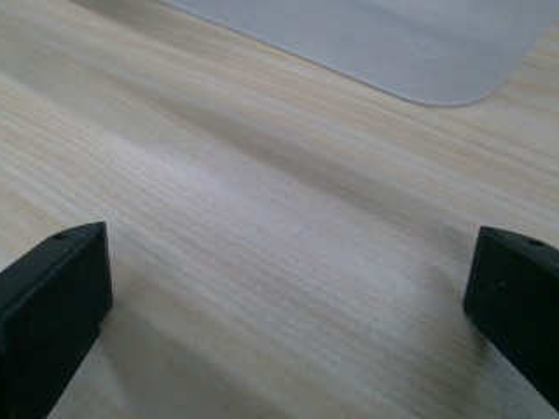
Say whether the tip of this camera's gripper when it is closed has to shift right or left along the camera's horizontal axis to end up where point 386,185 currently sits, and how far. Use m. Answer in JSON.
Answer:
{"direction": "right", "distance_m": 0.032}

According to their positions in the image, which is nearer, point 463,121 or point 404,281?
point 404,281

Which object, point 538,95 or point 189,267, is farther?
point 538,95

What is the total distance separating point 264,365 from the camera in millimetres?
90

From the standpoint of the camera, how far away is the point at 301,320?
96 millimetres

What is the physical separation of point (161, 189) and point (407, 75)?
95 mm

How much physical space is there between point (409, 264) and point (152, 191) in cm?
7.5

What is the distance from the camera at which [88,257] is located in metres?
0.070

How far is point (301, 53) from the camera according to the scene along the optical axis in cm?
14.1

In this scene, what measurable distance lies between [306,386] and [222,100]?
0.300 feet

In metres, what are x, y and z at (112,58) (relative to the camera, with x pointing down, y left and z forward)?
(-0.056, 0.061, 0.134)

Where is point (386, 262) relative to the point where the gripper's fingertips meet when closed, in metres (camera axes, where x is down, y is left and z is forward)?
(0.008, -0.029, -0.008)

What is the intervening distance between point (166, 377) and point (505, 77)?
0.148 m

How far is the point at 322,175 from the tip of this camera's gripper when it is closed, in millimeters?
22

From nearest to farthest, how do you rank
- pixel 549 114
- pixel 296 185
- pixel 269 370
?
pixel 269 370 → pixel 296 185 → pixel 549 114

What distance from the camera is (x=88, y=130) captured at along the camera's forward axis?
0.118m

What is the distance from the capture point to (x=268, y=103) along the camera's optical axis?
0.423 ft

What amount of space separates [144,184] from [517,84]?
13.3cm

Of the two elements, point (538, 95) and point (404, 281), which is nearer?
point (404, 281)

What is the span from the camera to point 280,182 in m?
0.114

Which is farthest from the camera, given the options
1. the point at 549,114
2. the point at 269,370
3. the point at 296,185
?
the point at 549,114

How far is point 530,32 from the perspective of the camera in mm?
155

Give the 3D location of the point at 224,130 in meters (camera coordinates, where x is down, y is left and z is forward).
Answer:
(-0.026, 0.018, 0.122)

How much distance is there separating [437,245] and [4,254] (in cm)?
11.9

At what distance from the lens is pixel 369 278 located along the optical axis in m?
0.102

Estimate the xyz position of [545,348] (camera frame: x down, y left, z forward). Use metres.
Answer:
(0.024, -0.045, 0.068)

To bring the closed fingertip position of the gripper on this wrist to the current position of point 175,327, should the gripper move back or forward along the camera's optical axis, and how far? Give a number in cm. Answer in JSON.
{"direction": "back", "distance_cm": 2.0}
